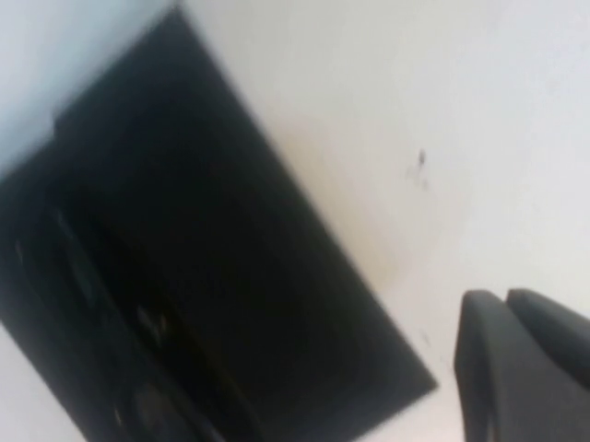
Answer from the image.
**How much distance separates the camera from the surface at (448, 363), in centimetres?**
27.4 cm

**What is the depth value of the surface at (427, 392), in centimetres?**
27.3 cm

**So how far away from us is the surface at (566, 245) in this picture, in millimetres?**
272 mm

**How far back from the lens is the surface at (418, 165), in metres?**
0.274 m

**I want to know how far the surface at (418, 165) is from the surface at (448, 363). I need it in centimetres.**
9.8 cm

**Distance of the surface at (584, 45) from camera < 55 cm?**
yep

